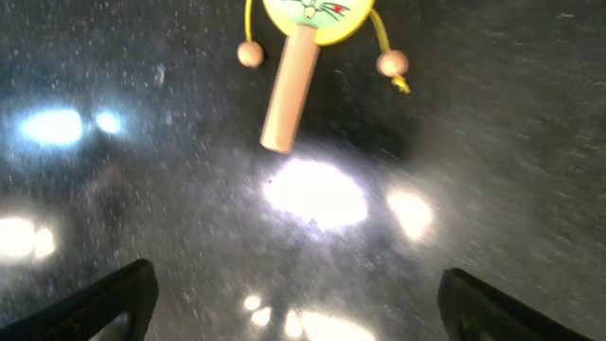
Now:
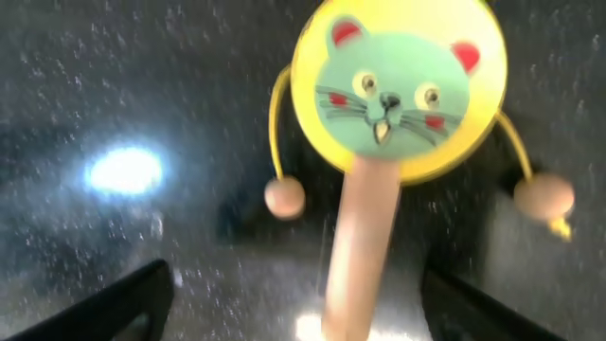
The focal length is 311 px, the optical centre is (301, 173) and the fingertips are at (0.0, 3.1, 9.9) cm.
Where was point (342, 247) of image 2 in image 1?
[282, 77]
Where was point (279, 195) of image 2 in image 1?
[247, 50]
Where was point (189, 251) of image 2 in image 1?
[180, 97]
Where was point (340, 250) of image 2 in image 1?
[281, 79]
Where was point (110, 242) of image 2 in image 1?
[121, 88]
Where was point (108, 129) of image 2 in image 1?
out of view
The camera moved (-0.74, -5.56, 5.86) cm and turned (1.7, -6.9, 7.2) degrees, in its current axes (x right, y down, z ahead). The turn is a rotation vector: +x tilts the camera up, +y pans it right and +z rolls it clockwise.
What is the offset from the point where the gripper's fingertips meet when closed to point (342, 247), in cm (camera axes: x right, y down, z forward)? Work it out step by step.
Match in image 1: (282, 77)
Lens distortion: small
With the camera's turn undone = (282, 77) rotated by (-1.7, 6.9, -7.2) degrees = (308, 88)
Shift in y = 88 - 247 = -159 px
Pixels from centre = 88 - 173 = -85 px
Depth = (focal length * move down - pixels from centre * move ahead) / shift = (311 * (-5.56) - (-85) * 5.86) / (-159) = (-1729.16 - (-498.1)) / (-159) = -1231.06 / (-159) = 7.7 cm
Right of the camera = (x - centre x) * depth / focal length = (342 - 301) * 7.7 / 311 = 1.0 cm
Down from the camera = (y - centre y) * depth / focal length = (247 - 173) * 7.7 / 311 = 1.8 cm
From the fingertips = (right, down, depth) - fingertips = (1.0, 1.8, 7.7) - (0.0, 3.1, 9.9) = (1.0, -1.3, -2.2) cm
Would the fingertips close on that exact spot? no
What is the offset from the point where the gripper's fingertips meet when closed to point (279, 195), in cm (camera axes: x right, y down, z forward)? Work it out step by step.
Match in image 1: (247, 50)
Lens distortion: small
With the camera's turn undone = (247, 50) rotated by (-1.7, 6.9, -7.2) degrees = (271, 68)
Shift in y = 68 - 195 = -127 px
Pixels from centre = 68 - 173 = -105 px
Depth = (focal length * move down - pixels from centre * move ahead) / shift = (311 * (-5.56) - (-105) * 5.86) / (-127) = (-1729.16 - (-615.3)) / (-127) = -1113.86 / (-127) = 8.8 cm
Right of the camera = (x - centre x) * depth / focal length = (279 - 301) * 8.8 / 311 = -0.6 cm
Down from the camera = (y - centre y) * depth / focal length = (195 - 173) * 8.8 / 311 = 0.6 cm
From the fingertips = (right, down, depth) - fingertips = (-0.6, 0.6, 8.8) - (0.0, 3.1, 9.9) = (-0.6, -2.5, -1.1) cm
Would the fingertips close on that exact spot? no
